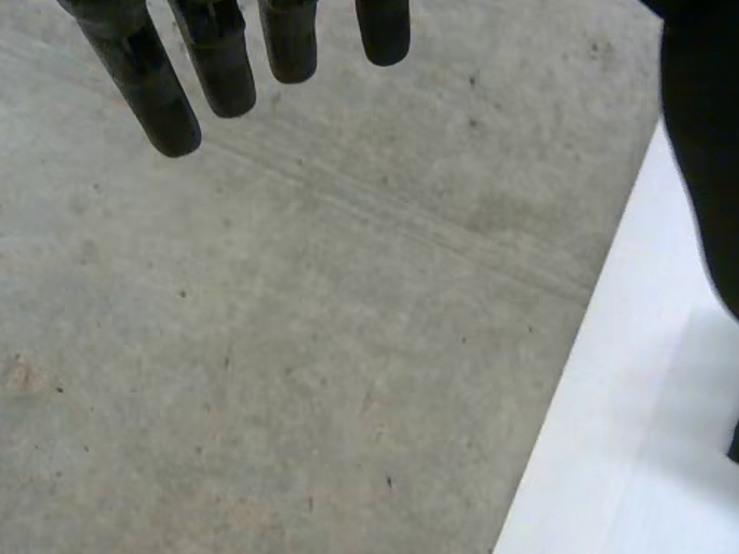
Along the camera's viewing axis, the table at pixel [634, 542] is 27.3 cm out.
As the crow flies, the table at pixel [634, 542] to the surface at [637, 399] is 8.7 cm.
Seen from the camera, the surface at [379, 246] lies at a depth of 49.5 cm.
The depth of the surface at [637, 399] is 33.2 cm.
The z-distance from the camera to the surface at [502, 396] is 48.2 cm.
